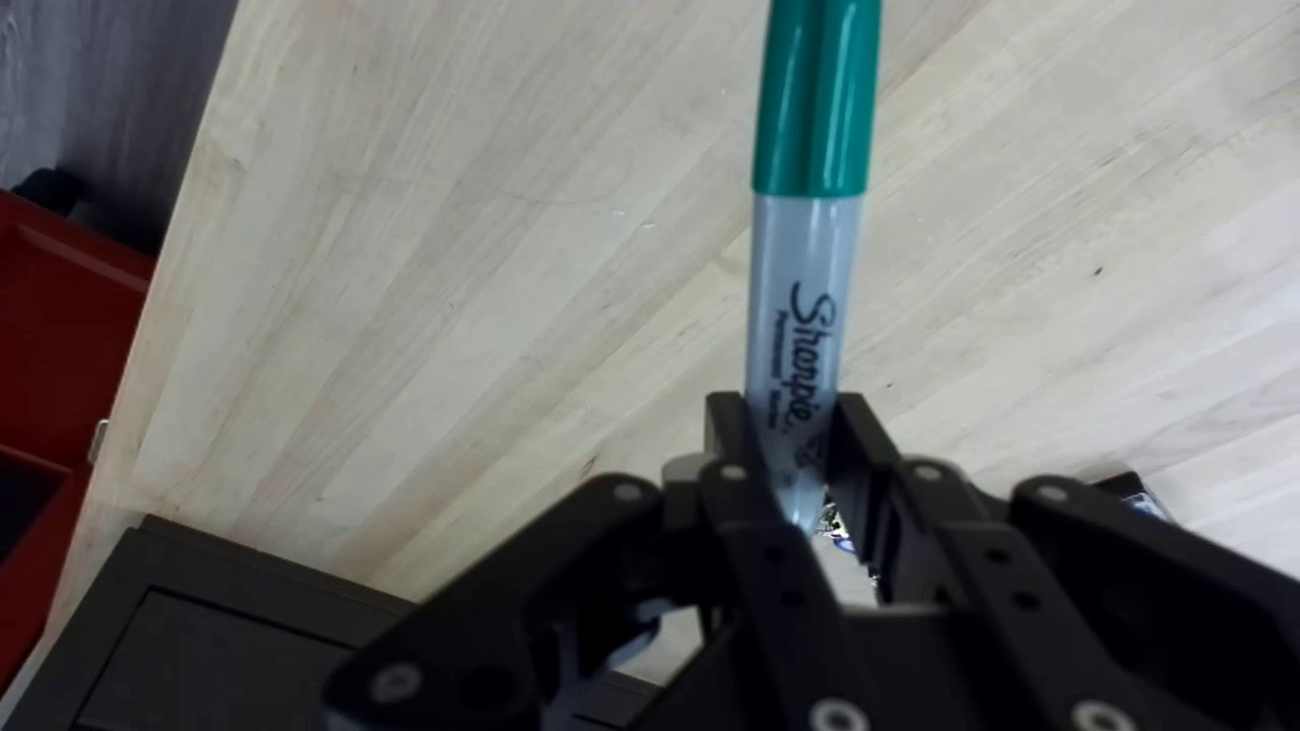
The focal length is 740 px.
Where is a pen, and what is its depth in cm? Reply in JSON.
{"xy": [824, 31], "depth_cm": 12.6}
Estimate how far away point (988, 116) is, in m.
0.32
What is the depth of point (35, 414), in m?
1.30
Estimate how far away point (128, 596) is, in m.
0.61
